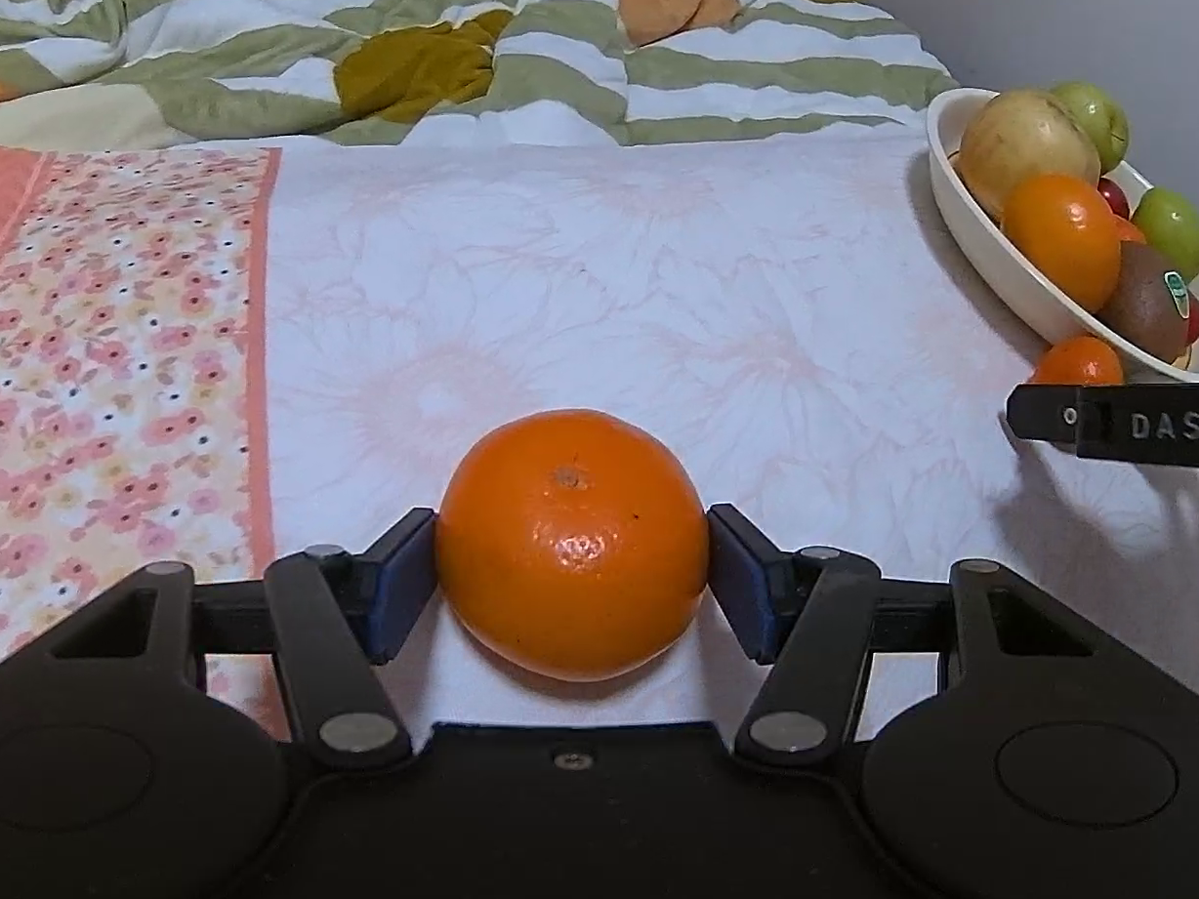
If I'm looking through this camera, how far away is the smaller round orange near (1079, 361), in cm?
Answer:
21.2 cm.
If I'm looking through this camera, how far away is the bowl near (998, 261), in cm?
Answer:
24.5 cm.
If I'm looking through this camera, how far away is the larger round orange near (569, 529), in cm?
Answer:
12.8 cm.
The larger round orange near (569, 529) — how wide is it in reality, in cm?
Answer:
5.4 cm.
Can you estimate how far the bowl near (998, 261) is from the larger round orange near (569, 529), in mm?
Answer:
213 mm.
